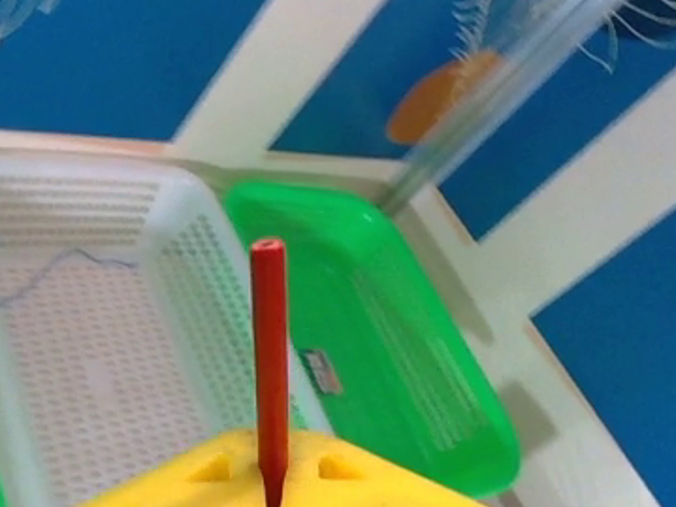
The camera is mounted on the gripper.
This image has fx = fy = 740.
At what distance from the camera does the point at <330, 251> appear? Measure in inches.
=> 37.0 inches.
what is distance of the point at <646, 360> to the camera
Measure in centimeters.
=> 84.6 centimeters.
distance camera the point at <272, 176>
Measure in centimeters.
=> 85.7 centimeters.
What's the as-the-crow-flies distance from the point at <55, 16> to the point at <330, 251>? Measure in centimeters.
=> 50.1 centimeters.
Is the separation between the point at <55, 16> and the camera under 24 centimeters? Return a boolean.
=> False
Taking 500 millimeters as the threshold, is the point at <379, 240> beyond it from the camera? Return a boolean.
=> True
